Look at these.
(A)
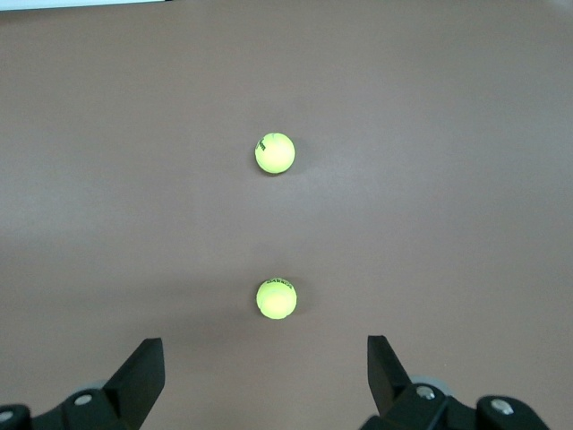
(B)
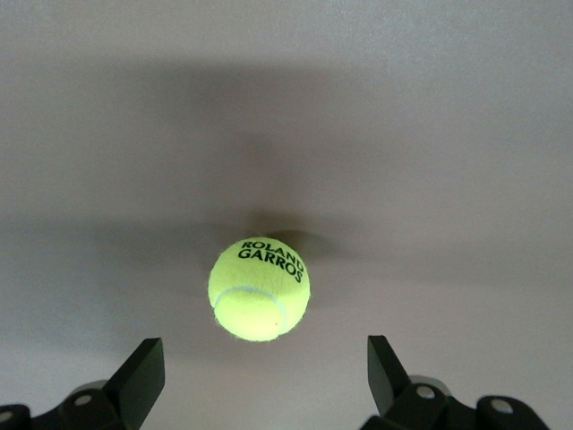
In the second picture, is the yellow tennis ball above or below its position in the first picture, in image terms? below
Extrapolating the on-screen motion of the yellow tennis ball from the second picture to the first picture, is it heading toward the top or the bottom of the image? the top
